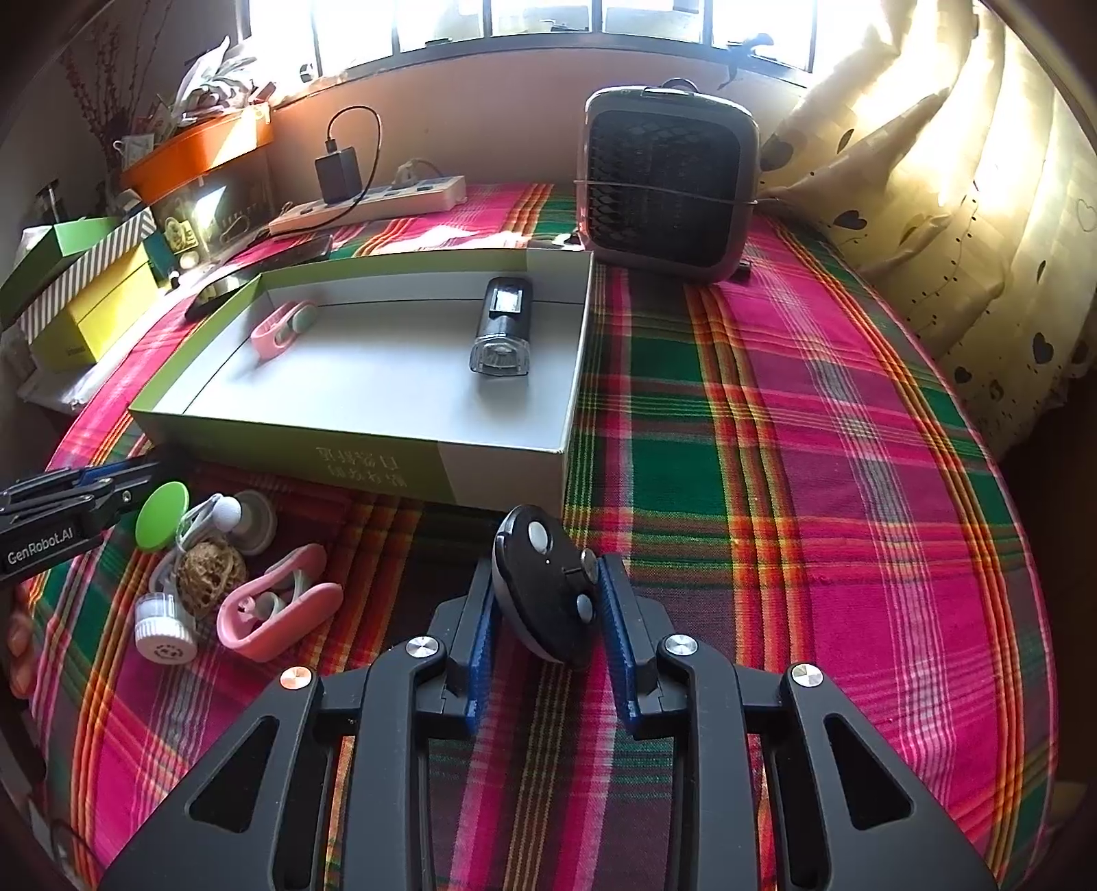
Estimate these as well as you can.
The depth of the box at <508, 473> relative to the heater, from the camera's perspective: closer.
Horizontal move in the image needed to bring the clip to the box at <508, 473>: right.
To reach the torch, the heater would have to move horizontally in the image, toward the left.
